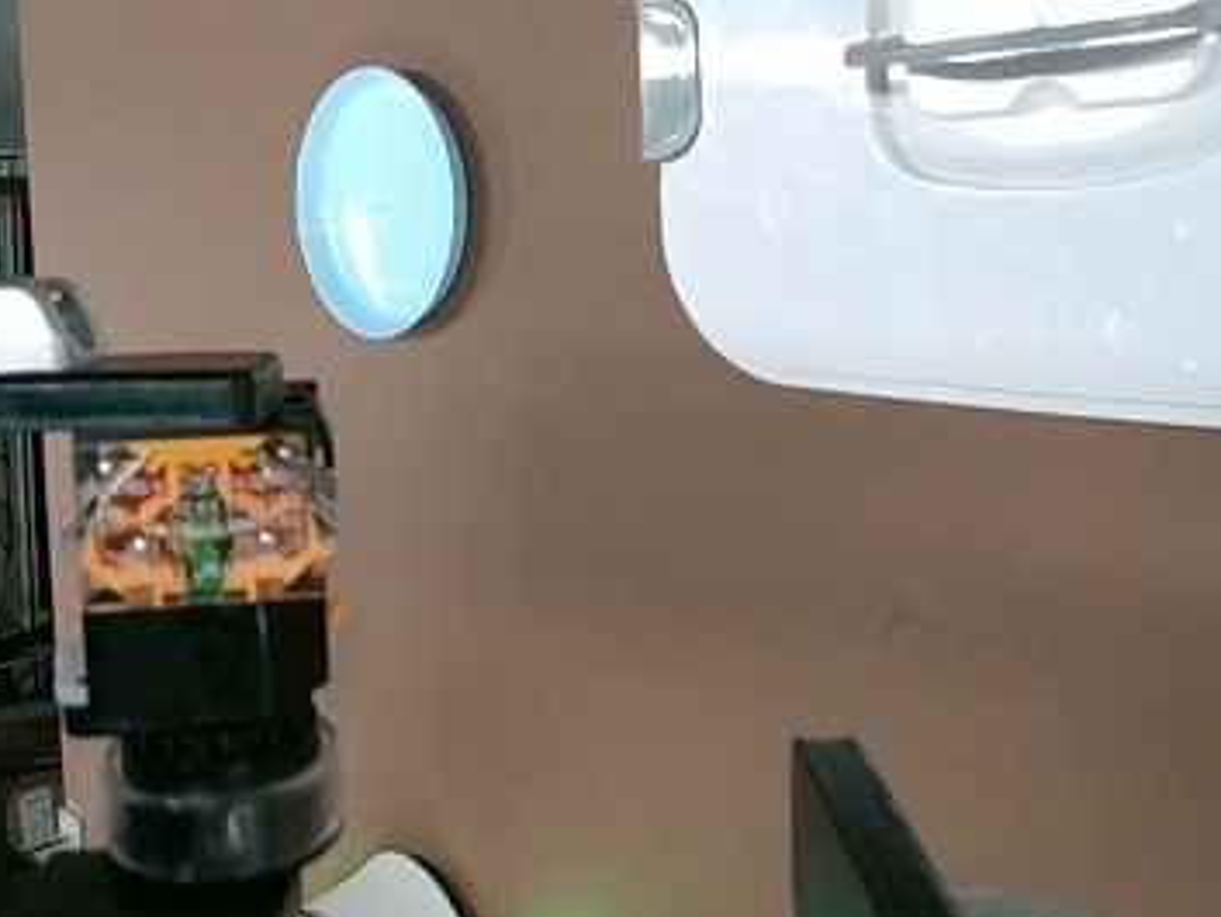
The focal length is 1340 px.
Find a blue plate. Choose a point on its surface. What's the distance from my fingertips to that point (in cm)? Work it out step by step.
Where the fingertips would meet: at (397, 766), depth ≈ 16.4 cm
Blue plate: at (382, 195), depth ≈ 91.1 cm
Forward = object depth - fingertip depth = 91.1 - 16.4 = 74.7 cm
Right of the fingertips ≈ -5.9 cm
Down from the fingertips ≈ -11.6 cm
Straight-line distance = √(forward² + right² + down²) = √(74.7² + (-5.9)² + (-11.6)²) = 75.8 cm
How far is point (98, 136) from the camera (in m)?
1.29
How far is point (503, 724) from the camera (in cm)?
87.8
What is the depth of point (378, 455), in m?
0.97
